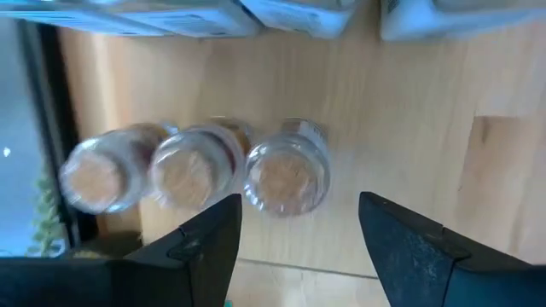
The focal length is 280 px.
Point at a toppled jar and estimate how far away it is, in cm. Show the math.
Pixel: (287, 183)
Opposite edges: (246, 167), (329, 167)
Apparent size = 329 − 246 = 83 px
Real size ≈ 3.6 cm
Distance from the camera = focal length × real size / apparent size = 280 × 3.6 / 83 = 12.1 cm
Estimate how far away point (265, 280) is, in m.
0.254
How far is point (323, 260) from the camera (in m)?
0.190
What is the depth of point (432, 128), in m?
0.156
